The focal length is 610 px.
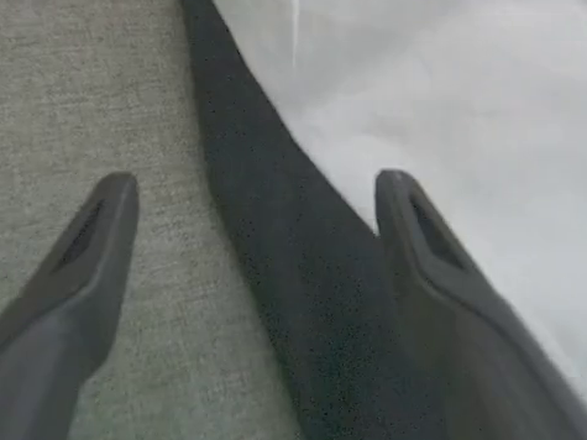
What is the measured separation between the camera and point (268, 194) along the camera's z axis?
0.440ft

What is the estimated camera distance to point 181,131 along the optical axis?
137 millimetres

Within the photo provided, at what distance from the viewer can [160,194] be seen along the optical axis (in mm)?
131

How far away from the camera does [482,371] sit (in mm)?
76

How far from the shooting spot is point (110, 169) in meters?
0.128

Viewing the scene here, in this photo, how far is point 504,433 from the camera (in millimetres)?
69

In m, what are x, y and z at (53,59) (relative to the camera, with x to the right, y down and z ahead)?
(-0.055, -0.037, 0.132)

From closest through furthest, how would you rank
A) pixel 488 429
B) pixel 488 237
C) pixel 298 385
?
pixel 488 429, pixel 298 385, pixel 488 237

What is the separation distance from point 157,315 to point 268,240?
0.091ft

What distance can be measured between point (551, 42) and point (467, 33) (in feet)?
0.074

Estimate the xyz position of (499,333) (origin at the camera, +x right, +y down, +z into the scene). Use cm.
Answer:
(2.5, 1.4, 8.0)

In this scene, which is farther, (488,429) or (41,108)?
(41,108)

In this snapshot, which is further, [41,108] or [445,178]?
[445,178]

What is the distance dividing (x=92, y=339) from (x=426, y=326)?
0.155 ft

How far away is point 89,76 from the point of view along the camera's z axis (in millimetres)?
134

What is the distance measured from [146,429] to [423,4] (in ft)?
0.385

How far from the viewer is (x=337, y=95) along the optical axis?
0.149 metres

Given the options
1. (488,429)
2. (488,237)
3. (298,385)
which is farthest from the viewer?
(488,237)

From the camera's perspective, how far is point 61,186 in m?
0.124

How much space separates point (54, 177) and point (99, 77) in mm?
27

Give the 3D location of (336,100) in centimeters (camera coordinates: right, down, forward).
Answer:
(1.1, -3.0, 14.9)

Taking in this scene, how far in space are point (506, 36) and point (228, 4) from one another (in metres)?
0.072
